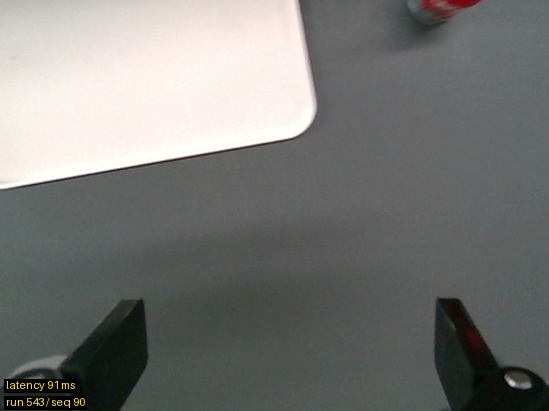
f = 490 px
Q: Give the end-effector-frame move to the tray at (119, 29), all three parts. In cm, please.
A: Left: 20.0 centimetres, up: 12.0 centimetres, forward: 38.0 centimetres
